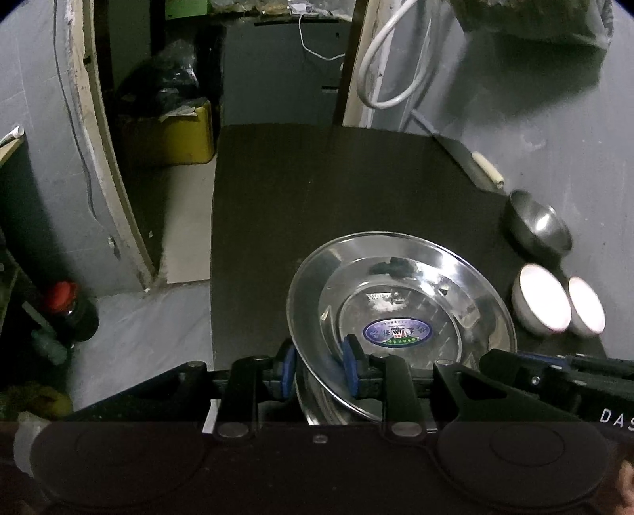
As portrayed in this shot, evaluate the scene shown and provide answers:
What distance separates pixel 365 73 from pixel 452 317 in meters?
0.544

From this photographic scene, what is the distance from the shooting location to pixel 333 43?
0.807m

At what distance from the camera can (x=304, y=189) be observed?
1.118ft

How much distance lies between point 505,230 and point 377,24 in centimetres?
56.8

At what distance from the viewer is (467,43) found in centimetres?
41.9

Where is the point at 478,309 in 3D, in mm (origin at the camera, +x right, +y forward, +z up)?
(106, 179, -25)

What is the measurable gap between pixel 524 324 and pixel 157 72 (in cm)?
164.2

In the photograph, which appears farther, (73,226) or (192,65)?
(192,65)

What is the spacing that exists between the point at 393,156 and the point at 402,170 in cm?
3.8

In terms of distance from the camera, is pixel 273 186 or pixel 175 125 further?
pixel 175 125

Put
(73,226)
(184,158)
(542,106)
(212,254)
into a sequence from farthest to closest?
1. (184,158)
2. (73,226)
3. (542,106)
4. (212,254)

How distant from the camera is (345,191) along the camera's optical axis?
351 millimetres

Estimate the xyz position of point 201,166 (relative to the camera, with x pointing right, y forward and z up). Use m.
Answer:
(-0.686, 1.514, 0.603)

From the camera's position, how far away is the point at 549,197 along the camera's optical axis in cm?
35.3

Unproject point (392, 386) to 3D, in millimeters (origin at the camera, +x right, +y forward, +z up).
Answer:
(21, 80, -33)

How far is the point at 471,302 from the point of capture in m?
0.183

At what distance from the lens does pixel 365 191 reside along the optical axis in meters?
0.358

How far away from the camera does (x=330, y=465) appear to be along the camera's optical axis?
0.049 m

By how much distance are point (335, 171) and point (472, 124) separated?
0.347 metres

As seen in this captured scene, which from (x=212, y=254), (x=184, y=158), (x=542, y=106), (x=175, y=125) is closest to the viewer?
(x=212, y=254)

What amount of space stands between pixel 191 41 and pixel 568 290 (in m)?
1.771

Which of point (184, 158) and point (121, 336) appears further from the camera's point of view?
point (184, 158)

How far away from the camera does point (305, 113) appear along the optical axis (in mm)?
1011
